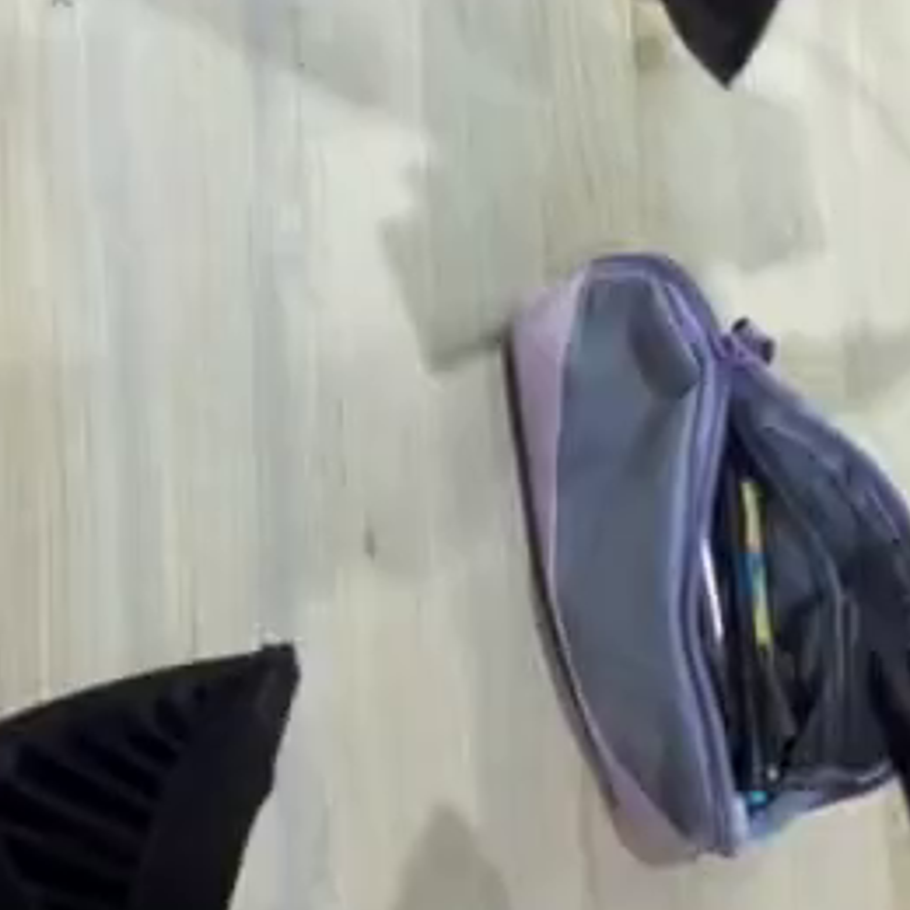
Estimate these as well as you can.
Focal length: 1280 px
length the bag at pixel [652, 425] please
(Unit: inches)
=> 8.4 inches
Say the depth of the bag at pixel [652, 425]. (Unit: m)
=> 0.428 metres
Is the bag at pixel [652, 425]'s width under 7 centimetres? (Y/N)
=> N
